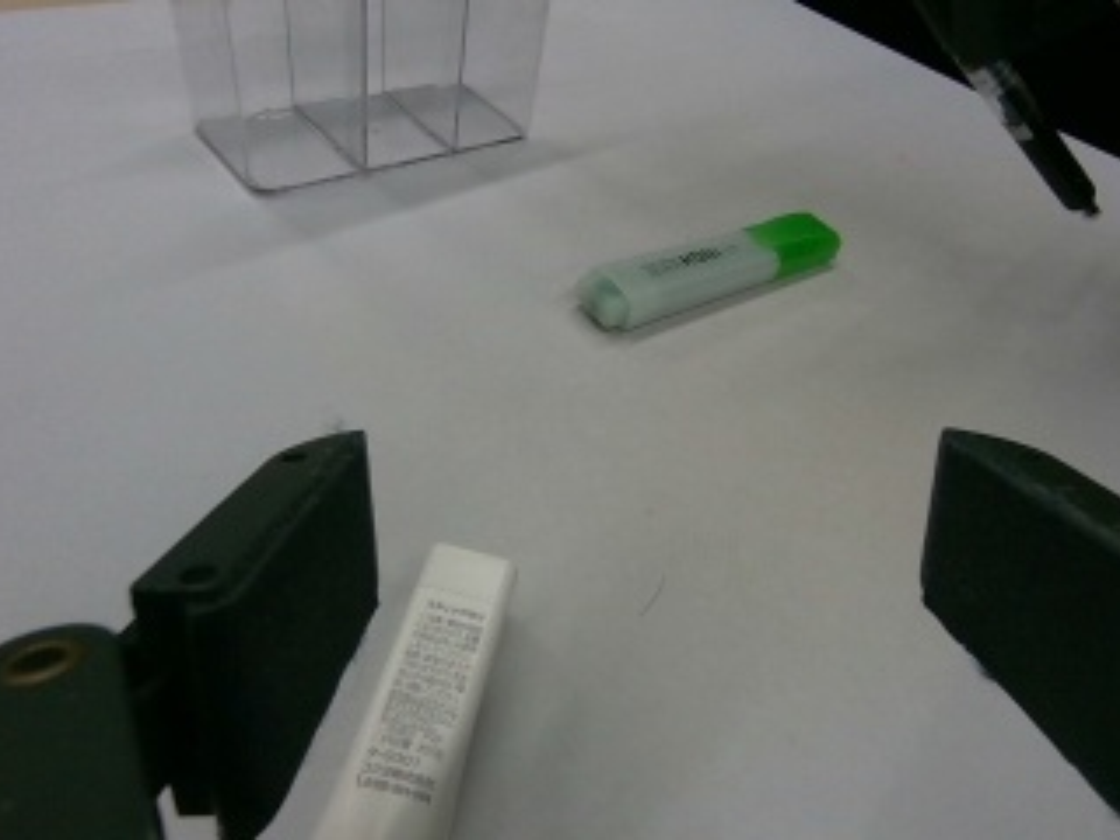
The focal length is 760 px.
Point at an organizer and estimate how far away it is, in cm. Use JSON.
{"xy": [348, 89], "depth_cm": 26.5}
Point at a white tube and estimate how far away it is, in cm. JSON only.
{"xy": [393, 803], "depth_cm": 12.6}
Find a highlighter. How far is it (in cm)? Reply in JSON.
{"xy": [645, 288], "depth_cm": 25.4}
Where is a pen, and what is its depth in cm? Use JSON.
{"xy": [995, 78], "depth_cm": 24.0}
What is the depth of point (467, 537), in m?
0.190
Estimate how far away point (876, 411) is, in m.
0.257
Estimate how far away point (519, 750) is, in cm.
15.7
